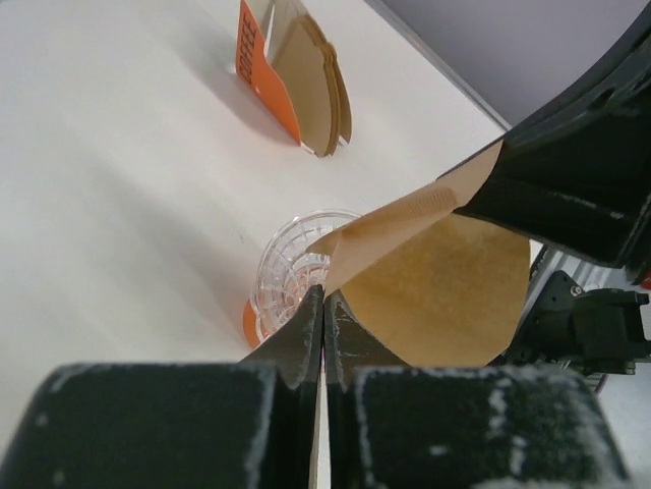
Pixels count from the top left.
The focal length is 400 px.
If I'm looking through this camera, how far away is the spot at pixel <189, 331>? 41.0 cm
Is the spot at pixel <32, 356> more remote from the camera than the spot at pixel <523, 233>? yes
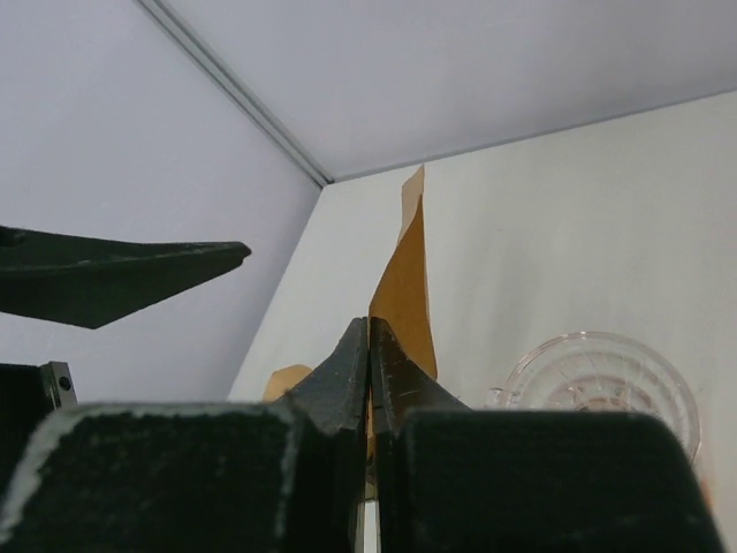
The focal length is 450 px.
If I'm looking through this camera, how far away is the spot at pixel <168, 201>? 77.4 cm
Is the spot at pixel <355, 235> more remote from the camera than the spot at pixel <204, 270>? yes
